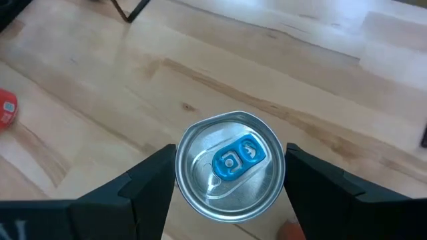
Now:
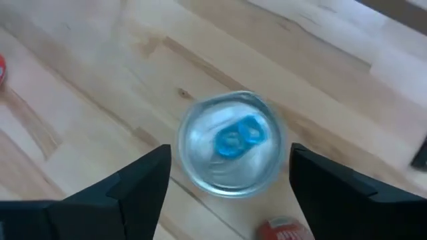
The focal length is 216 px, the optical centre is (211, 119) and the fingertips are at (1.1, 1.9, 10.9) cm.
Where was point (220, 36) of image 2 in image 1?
[215, 52]
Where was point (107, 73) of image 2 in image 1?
[113, 97]
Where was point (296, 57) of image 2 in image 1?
[289, 61]
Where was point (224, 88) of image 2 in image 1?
[226, 97]
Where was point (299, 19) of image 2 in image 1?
[285, 28]
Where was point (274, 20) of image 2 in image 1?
[262, 32]
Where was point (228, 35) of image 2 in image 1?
[223, 50]
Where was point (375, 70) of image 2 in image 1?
[363, 63]
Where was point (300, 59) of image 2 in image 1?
[293, 63]
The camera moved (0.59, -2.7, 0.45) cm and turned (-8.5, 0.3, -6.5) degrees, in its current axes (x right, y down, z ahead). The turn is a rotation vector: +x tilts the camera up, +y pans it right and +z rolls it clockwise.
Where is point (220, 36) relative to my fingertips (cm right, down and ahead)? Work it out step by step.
Same point in image 1: (215, 52)
Lens distortion: small
Corrected for the turn = (215, 52) rotated by (8.5, -0.3, 6.5) degrees = (224, 16)
Shift in y = 16 − 36 = -20 px
Pixels from centre = 16 − 119 = -103 px
Depth = (focal length × move down − pixels from centre × move ahead) ÷ shift = (216 × (-2.7) − (-103) × 0.45) ÷ (-20) = (-583.2 − (-46.35)) ÷ (-20) = -536.85 ÷ (-20) = 26.8 cm
Right of the camera = (x − centre x) × depth ÷ focal length = (220 − 211) × 26.8 ÷ 216 = 1.1 cm
Down from the camera = (y − centre y) × depth ÷ focal length = (36 − 119) × 26.8 ÷ 216 = -10.3 cm
Offset = (right, down, depth) − fingertips = (1.1, -10.3, 26.8) − (1.1, 1.9, 10.9) = (0.0, -12.2, 15.9) cm
Between the fingers? no
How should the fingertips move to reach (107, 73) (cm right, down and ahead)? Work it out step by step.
Same point in image 1: (113, 97)
Lens distortion: small
Corrected for the turn = (113, 97) rotated by (8.5, -0.3, 6.5) degrees = (114, 52)
Shift in y = 52 − 73 = -21 px
Pixels from centre = 52 − 119 = -67 px
Depth = (focal length × move down − pixels from centre × move ahead) ÷ shift = (216 × (-2.7) − (-67) × 0.45) ÷ (-21) = (-583.2 − (-30.15)) ÷ (-21) = -553.05 ÷ (-21) = 26.3 cm
Right of the camera = (x − centre x) × depth ÷ focal length = (107 − 211) × 26.3 ÷ 216 = -12.7 cm
Down from the camera = (y − centre y) × depth ÷ focal length = (73 − 119) × 26.3 ÷ 216 = -5.6 cm
Offset = (right, down, depth) − fingertips = (-12.7, -5.6, 26.3) − (1.1, 1.9, 10.9) = (-13.8, -7.5, 15.4) cm
Between the fingers? no
